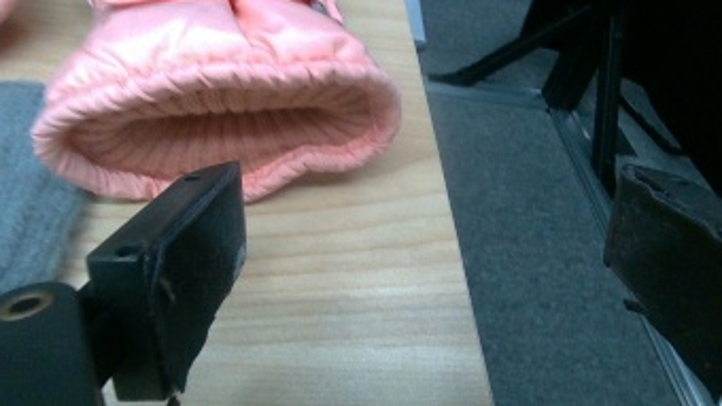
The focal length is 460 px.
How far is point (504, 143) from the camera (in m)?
1.178
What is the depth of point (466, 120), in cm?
122.1
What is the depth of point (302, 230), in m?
0.146
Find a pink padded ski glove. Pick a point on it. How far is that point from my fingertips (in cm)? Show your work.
Where the fingertips would meet: pixel (415, 194), depth ≈ 11.2 cm
Pink padded ski glove: pixel (221, 73), depth ≈ 11.0 cm
Forward = object depth - fingertip depth = 11.0 - 11.2 = -0.2 cm
Right of the fingertips ≈ -4.7 cm
Down from the fingertips ≈ -2.9 cm
Total distance = √(forward² + right² + down²) = √((-0.2)² + (-4.7)² + (-2.9)²) = 5.5 cm
